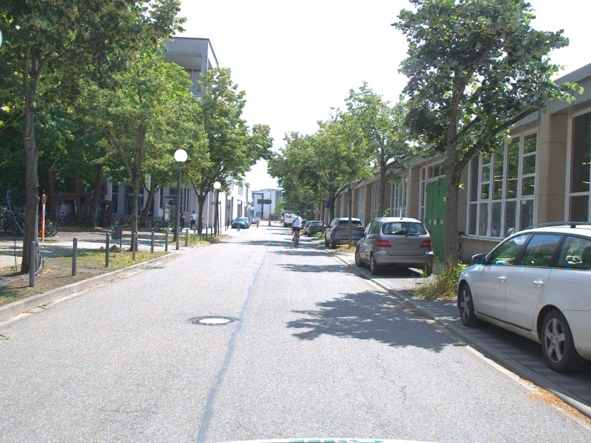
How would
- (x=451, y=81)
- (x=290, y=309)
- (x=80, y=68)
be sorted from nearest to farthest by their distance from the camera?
1. (x=290, y=309)
2. (x=451, y=81)
3. (x=80, y=68)

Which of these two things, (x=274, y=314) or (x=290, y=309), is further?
(x=290, y=309)

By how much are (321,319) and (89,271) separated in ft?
23.0

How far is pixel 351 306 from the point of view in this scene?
10.4 meters

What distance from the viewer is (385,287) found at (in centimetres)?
1398

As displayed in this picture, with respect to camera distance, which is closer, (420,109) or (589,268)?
(589,268)

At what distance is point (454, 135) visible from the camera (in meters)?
12.7

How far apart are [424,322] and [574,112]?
27.3 feet

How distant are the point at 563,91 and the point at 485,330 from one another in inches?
220

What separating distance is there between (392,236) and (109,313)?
9642 mm

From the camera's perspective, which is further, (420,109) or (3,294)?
(420,109)

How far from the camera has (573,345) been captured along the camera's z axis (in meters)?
5.88

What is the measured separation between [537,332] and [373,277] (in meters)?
9.55

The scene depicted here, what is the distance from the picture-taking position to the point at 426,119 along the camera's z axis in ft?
47.4

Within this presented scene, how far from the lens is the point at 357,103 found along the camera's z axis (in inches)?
879

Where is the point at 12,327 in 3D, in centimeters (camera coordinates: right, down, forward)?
(-372, 132, 789)

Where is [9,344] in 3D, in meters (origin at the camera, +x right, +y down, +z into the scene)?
(-3.26, 1.33, 6.87)

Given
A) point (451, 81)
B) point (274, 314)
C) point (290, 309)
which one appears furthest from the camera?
point (451, 81)

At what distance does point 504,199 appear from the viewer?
738 inches

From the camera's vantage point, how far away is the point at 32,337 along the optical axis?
7.18m

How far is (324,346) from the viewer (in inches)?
279

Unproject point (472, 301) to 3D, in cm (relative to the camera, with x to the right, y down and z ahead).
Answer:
(258, 110, 863)

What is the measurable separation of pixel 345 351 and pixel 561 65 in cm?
831
